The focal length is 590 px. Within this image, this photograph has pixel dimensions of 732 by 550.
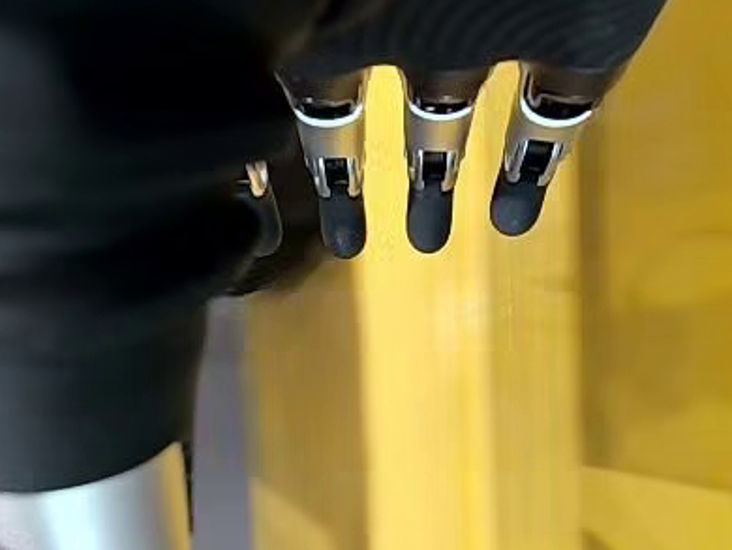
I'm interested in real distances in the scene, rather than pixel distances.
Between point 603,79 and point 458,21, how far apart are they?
0.140 ft

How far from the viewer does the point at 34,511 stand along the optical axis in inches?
2.58

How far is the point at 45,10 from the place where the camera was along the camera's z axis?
4.5 centimetres

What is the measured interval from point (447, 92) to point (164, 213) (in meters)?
0.094

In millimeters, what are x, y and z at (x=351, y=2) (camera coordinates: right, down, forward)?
(-1, -27, 65)

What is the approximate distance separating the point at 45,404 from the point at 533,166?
121mm

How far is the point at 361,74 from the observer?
0.135 m

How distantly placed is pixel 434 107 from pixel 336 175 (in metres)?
0.035

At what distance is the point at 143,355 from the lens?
6.2 centimetres

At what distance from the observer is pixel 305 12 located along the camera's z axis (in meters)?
0.061

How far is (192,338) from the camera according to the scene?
0.067 meters

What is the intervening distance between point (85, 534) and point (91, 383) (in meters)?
0.021

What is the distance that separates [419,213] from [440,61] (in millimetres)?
100

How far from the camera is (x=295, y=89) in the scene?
0.435 feet

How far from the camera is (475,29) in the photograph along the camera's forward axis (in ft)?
0.255

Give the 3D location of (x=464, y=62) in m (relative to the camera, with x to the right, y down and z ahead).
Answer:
(0.013, -0.028, 0.084)

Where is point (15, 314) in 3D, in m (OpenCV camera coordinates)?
(-0.031, 0.004, 0.054)

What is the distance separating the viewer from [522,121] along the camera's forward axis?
13.5 cm
